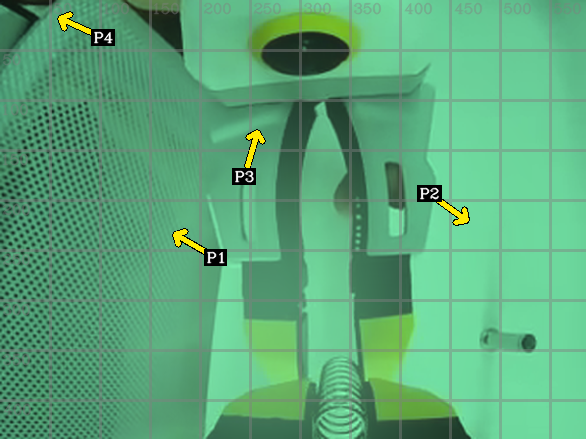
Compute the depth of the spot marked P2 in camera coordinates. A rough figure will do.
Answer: In this image, the depth of the spot marked P2 is roughly 0.25 m.
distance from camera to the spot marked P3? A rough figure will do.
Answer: From the viewpoint of this photo, the spot marked P3 is 0.13 m away.
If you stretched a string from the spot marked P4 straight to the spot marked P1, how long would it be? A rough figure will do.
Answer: Measured point to point, the spot marked P4 and the spot marked P1 are 0.17 m apart.
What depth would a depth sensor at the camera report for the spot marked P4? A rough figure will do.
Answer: From where the picture was taken, the spot marked P4 is about 0.14 m away.
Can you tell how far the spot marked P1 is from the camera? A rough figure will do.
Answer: The distance between the lens and the spot marked P1 is 0.26 m.
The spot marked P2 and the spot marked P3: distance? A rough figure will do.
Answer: From the spot marked P2 to the spot marked P3 it is 0.18 m.
